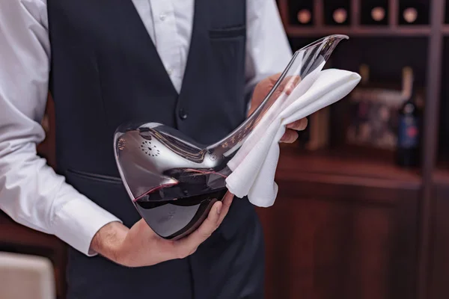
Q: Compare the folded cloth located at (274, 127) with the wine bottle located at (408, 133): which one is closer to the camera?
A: Looks like the folded cloth.
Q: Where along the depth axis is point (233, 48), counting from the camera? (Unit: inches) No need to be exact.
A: The depth is 67 in.
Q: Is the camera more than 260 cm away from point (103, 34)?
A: nope
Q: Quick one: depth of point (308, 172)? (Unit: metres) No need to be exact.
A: About 2.84 m from the camera.
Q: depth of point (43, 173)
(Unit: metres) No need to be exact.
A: Estimated at 1.57 m.
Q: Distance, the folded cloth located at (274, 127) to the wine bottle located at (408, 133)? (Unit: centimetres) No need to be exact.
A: It's about 154 cm.
